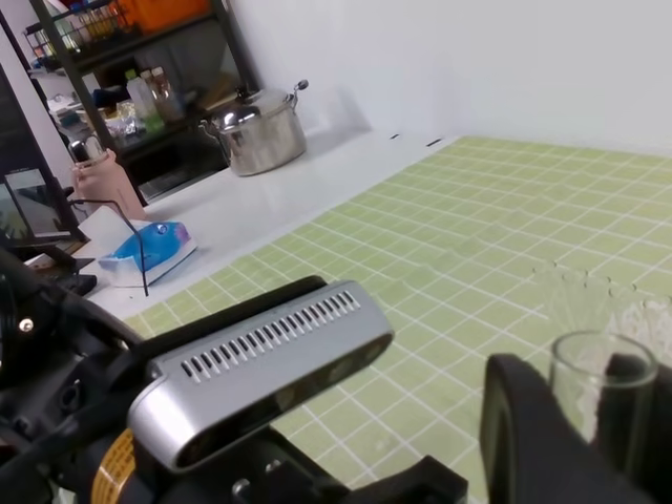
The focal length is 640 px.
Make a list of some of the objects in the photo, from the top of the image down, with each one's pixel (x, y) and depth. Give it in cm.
black metal shelf: [119, 53], 175.3 cm
clear plastic bottle: [146, 76], 181.5 cm
clear plastic bottle: [139, 90], 178.7 cm
clear plastic bottle: [169, 105], 180.5 cm
silver metal pot: [261, 131], 136.4 cm
pink thermos: [97, 174], 123.7 cm
black monitor: [37, 216], 111.7 cm
blue tissue pack: [165, 244], 104.3 cm

